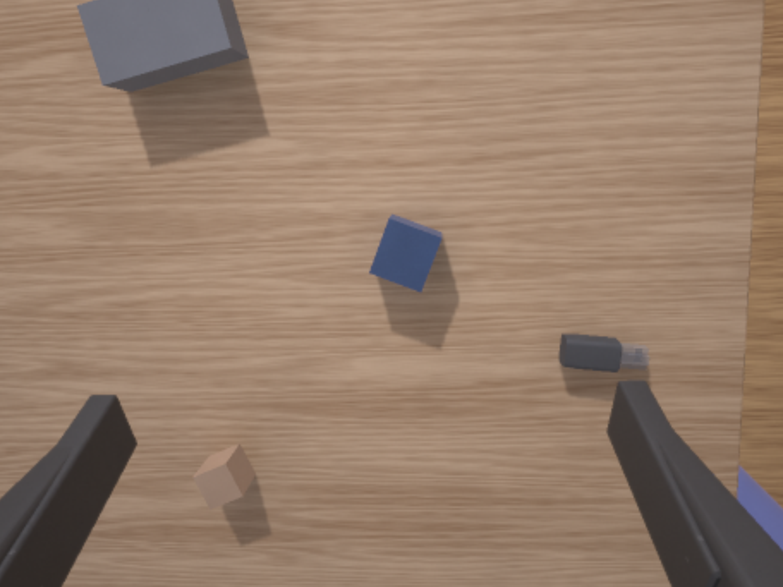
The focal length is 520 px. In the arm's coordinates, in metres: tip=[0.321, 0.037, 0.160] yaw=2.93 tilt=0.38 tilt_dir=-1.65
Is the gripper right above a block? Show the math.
Block: at (406, 253)
Going straight down, the gripper lands at: (409, 261)
Offset right in the picture ≈ -0.002 m
Offset up in the picture ≈ 0.005 m
Picture right, in the arm's axes = (cos(yaw), sin(yaw)) = (cos(2.93), sin(2.93)) = (-0.978, 0.210)
Picture up, in the arm's axes = (-sin(yaw), cos(yaw)) = (-0.210, -0.978)
Move = offset right · picture right + offset up · picture up = -0.002 · (-0.978, 0.210) + 0.005 · (-0.210, -0.978) = (0.001, -0.005) m
Goal = tip + move = (0.321, 0.037) + (0.001, -0.005) = (0.322, 0.032) m
Length of the move = √(0.001² + (-0.005)²) = 0.005 m
Lined up (within 0.02 m)? 0.005 < 0.02, so yes
